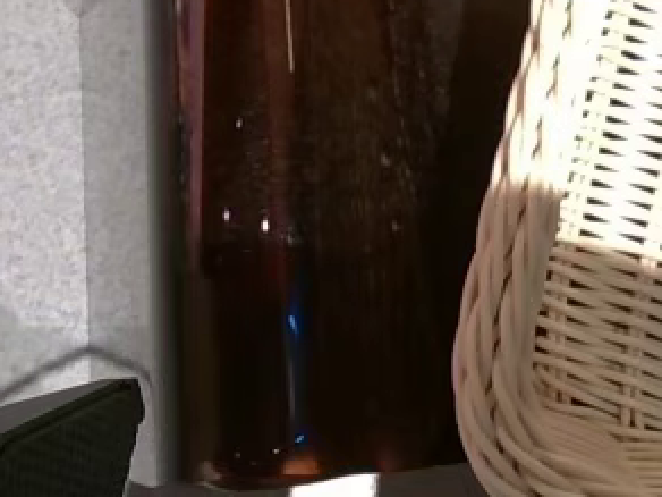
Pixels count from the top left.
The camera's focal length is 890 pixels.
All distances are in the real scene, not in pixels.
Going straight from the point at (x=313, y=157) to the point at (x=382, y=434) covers 3 inches.
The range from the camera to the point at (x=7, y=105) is 22 inches.
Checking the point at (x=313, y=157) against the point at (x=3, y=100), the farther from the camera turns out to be the point at (x=3, y=100).
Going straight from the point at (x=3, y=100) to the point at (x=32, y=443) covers 20 inches.
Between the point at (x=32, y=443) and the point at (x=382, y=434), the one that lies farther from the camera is the point at (x=382, y=434).
